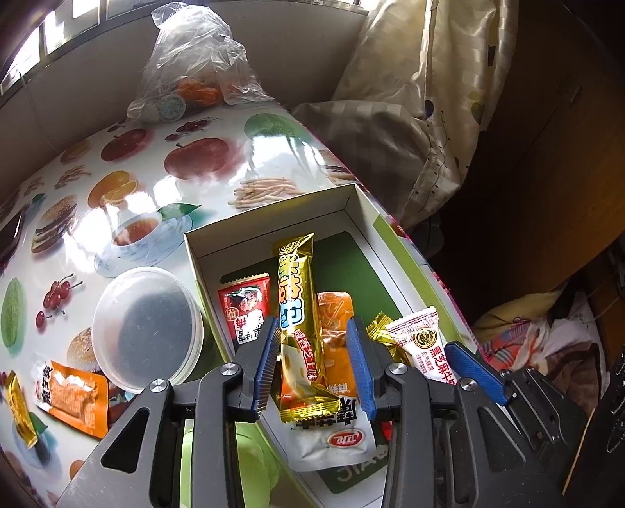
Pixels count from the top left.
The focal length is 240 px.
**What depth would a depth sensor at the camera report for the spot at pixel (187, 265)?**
In camera coordinates, the spot at pixel (187, 265) has a depth of 7.0 inches.

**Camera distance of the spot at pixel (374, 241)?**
The distance from the camera to the spot at pixel (374, 241) comes out to 8.1 inches.

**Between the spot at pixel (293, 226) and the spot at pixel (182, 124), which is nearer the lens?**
In this photo, of the spot at pixel (182, 124) and the spot at pixel (293, 226), the one closer to the camera is the spot at pixel (293, 226).

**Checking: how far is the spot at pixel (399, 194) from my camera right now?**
In this image, the depth of the spot at pixel (399, 194) is roughly 19.3 inches.

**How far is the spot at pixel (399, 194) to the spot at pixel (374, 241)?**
The estimated distance from the spot at pixel (374, 241) to the spot at pixel (399, 194) is 13.5 inches.

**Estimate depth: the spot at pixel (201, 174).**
Seen from the camera, the spot at pixel (201, 174) lies at a depth of 9.1 inches.

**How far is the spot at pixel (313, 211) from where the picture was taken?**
Judging by eye, the spot at pixel (313, 211) is 8.0 inches from the camera.

